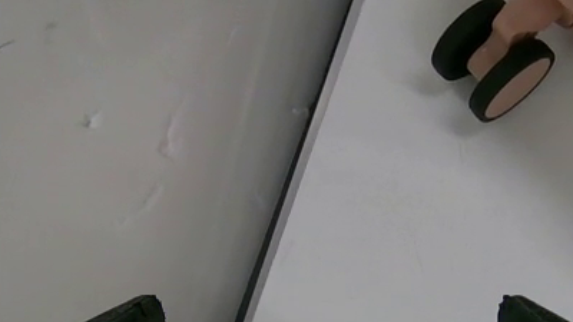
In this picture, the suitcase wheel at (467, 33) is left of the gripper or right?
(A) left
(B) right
(B) right
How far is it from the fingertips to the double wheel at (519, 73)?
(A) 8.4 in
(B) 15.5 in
(A) 8.4 in
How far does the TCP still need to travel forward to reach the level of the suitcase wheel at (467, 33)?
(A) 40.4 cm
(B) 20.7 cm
(B) 20.7 cm
